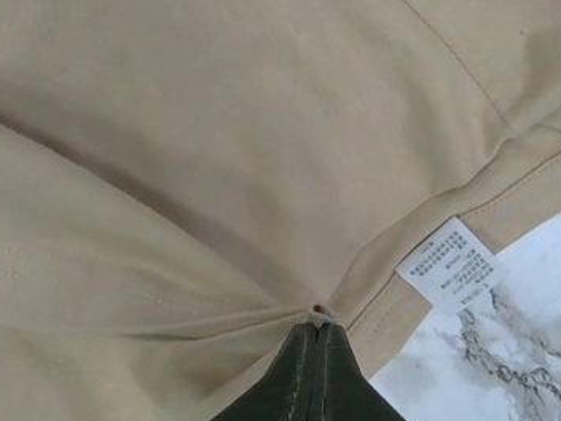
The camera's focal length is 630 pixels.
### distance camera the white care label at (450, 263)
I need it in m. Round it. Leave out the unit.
0.23

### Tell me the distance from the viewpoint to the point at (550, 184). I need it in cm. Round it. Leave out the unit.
23

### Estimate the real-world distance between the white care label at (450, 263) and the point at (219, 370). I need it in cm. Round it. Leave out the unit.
9

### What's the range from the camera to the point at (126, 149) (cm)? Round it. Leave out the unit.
22

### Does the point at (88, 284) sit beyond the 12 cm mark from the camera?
yes

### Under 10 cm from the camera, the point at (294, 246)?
no

